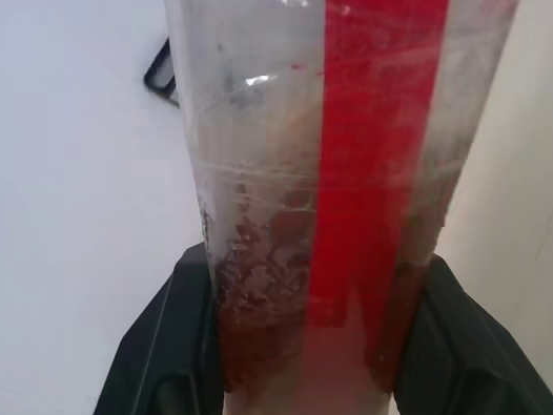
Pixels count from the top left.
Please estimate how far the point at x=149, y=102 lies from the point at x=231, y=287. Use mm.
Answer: 452
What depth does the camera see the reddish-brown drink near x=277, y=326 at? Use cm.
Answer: 6.6
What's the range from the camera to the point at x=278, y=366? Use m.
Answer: 0.069
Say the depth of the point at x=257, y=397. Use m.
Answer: 0.074
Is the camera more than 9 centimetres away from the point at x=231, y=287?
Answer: no
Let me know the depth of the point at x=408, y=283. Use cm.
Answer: 6.5
